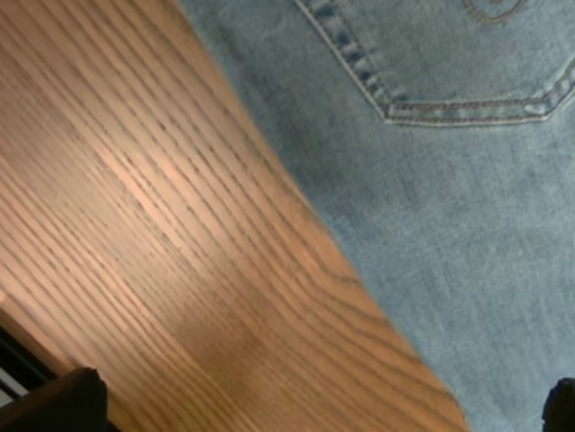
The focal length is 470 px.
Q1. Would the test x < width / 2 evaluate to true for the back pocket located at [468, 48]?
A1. No

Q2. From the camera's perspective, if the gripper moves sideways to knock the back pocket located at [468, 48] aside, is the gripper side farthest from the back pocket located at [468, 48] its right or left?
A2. Left

